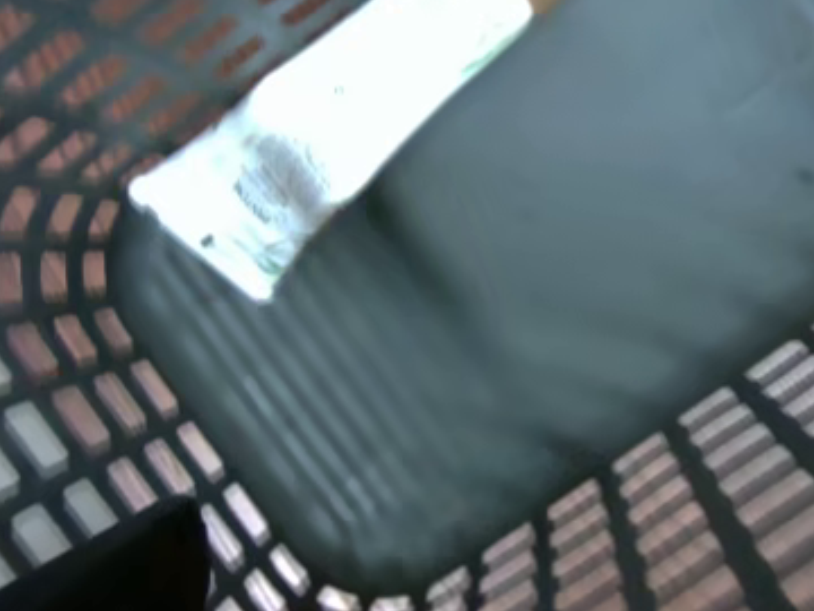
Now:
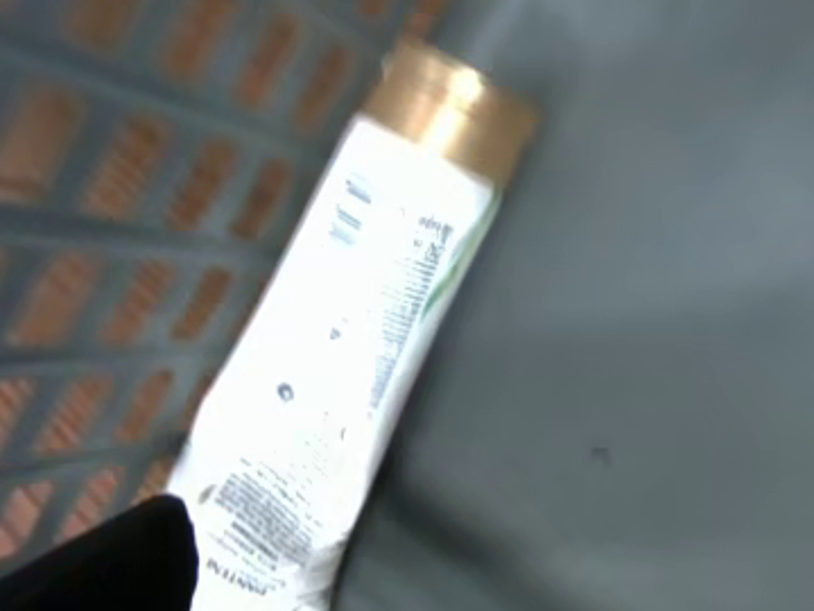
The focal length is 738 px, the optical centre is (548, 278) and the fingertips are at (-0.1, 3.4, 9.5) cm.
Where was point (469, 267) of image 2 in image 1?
[497, 57]
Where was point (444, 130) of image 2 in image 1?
out of view
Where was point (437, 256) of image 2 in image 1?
[483, 41]
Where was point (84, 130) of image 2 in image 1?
out of view
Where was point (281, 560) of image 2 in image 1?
[291, 201]
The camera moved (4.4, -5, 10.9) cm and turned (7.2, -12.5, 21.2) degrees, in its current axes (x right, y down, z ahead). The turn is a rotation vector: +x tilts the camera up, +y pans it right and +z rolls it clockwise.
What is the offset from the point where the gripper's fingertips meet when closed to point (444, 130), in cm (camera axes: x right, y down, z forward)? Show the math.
Match in image 1: out of view, so can't triangulate
Depth by eye ≈ 20.0 cm
Right of the camera = (x − centre x) × depth ÷ focal length = (444 − 548) × 20.0 ÷ 738 = -2.8 cm
Down from the camera = (y − centre y) × depth ÷ focal length = (130 − 278) × 20.0 ÷ 738 = -4.0 cm
Offset = (right, down, depth) − fingertips = (-2.8, -4.0, 20.0) − (-0.1, 3.4, 9.5) = (-2.7, -7.4, 10.5) cm
Between the fingers? no
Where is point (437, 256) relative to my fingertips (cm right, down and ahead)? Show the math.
Match in image 1: (483, 41)
Lens distortion: small
Corrected for the turn = (483, 41) rotated by (-7.2, 12.5, -21.2) degrees = (579, 148)
Parallax in x = 579 − 437 = 142 px
Pixels from centre = 579 − 548 = 31 px
Depth = (focal length × move right − pixels from centre × move ahead) ÷ parallax = (738 × 4.4 − 31 × 10.9) ÷ 142 = (3247.2 − 337.9) ÷ 142 = 2909.3 ÷ 142 = 20.5 cm
Right of the camera = (x − centre x) × depth ÷ focal length = (437 − 548) × 20.5 ÷ 738 = -3.1 cm
Down from the camera = (y − centre y) × depth ÷ focal length = (256 − 278) × 20.5 ÷ 738 = -0.6 cm
Offset = (right, down, depth) − fingertips = (-3.1, -0.6, 20.5) − (-0.1, 3.4, 9.5) = (-3.0, -4.0, 11.0) cm
Between the fingers? no
